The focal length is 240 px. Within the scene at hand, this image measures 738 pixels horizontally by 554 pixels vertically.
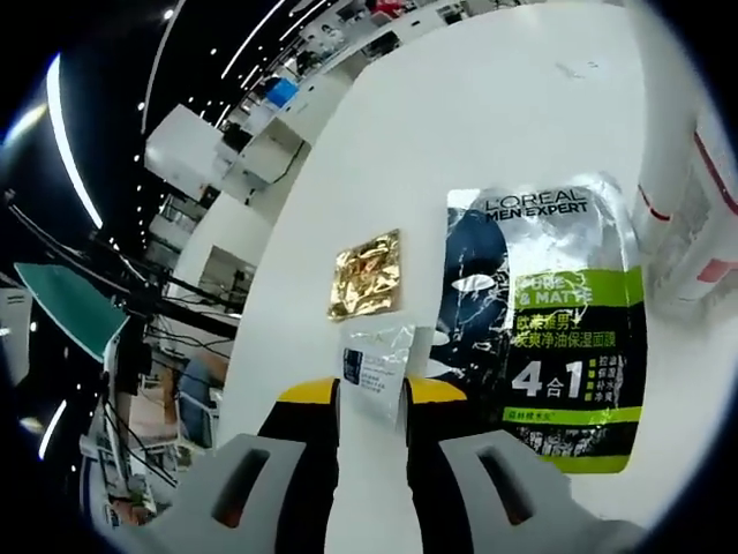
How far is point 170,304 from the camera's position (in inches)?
15.18

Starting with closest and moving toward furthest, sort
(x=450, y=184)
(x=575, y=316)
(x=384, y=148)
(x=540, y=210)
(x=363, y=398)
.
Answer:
(x=575, y=316), (x=540, y=210), (x=363, y=398), (x=450, y=184), (x=384, y=148)

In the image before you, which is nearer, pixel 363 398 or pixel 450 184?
pixel 363 398

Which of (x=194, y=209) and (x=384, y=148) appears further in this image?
(x=194, y=209)

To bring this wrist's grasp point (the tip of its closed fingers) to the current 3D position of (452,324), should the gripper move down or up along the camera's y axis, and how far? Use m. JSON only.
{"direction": "up", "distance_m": 0.028}

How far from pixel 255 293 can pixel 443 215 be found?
26.0 centimetres

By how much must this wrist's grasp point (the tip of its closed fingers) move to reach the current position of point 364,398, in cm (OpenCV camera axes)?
(-1.5, 2.4, 1.2)

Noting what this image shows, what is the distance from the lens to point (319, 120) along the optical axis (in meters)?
2.191

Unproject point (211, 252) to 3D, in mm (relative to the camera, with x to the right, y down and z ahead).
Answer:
(-1152, -147, 1488)

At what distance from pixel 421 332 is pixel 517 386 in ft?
0.210

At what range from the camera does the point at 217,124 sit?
3.664m

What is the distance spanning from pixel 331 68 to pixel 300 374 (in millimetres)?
2476

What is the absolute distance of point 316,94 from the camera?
1879 millimetres

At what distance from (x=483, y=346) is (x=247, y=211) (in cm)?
190.1

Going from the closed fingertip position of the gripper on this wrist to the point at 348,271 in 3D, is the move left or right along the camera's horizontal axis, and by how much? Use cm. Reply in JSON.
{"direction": "left", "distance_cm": 2.9}

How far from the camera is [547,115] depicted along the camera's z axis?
0.129m

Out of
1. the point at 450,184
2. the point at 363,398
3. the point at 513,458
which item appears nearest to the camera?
the point at 513,458

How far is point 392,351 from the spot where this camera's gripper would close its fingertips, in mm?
17

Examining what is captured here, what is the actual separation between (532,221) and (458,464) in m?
0.124

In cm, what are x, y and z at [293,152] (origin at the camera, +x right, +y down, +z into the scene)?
(-114.2, -175.6, 315.6)

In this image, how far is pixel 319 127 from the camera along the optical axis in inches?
89.66

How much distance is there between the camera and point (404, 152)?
224 millimetres

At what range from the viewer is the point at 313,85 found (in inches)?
70.80

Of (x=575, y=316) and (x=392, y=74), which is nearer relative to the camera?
(x=575, y=316)

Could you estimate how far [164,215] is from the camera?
3.615m

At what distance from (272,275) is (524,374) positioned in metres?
0.284

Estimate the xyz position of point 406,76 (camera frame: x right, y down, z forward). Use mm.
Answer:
(63, -353, 333)
